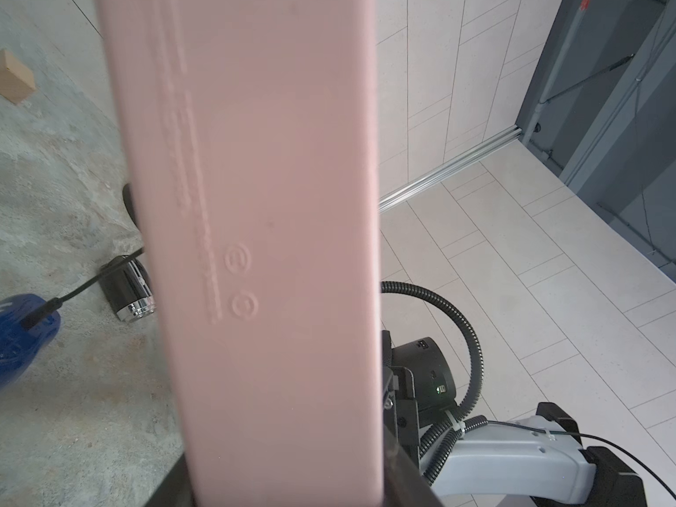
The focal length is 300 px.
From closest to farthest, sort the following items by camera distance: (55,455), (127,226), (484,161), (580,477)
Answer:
1. (55,455)
2. (580,477)
3. (127,226)
4. (484,161)

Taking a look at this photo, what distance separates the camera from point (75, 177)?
1.051 ft

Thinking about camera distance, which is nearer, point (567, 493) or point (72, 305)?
point (72, 305)

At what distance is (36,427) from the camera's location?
178mm

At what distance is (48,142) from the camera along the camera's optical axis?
30.3 centimetres

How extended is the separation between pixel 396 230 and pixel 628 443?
0.700m

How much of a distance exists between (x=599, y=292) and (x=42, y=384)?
1.082 metres

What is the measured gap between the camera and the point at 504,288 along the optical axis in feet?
2.914

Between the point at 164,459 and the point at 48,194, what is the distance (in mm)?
286

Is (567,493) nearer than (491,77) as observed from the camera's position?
Yes

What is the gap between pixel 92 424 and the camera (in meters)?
0.217

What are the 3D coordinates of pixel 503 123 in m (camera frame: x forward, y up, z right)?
(1.025, 0.379, 0.509)

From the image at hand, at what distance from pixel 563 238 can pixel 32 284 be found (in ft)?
3.663

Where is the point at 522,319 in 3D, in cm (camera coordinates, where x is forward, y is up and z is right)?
(84.6, -16.4, 47.6)

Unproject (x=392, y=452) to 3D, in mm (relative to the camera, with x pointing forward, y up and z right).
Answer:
(78, -48, 14)

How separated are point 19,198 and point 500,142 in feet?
3.897

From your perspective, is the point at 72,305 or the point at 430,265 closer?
the point at 72,305

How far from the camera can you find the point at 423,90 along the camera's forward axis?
787mm

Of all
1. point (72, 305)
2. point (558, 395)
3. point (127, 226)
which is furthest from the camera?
point (558, 395)

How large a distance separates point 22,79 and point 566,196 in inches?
47.03

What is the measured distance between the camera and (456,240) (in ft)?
3.218

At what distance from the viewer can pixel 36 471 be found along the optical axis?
16.8cm

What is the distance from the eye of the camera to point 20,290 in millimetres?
206
